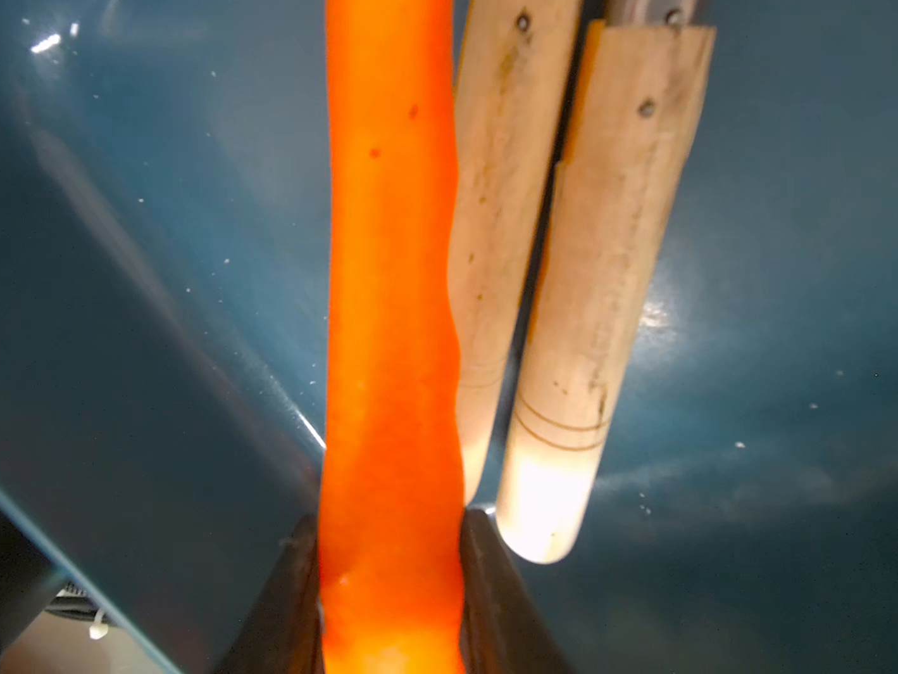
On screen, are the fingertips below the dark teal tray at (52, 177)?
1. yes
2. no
1. yes
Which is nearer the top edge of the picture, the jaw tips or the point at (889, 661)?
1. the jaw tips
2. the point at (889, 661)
1. the jaw tips
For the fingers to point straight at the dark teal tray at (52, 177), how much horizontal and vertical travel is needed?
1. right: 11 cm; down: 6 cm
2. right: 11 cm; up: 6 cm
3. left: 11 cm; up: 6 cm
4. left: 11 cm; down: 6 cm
3. left: 11 cm; up: 6 cm
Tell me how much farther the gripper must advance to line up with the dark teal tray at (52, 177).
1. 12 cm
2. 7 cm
2. 7 cm
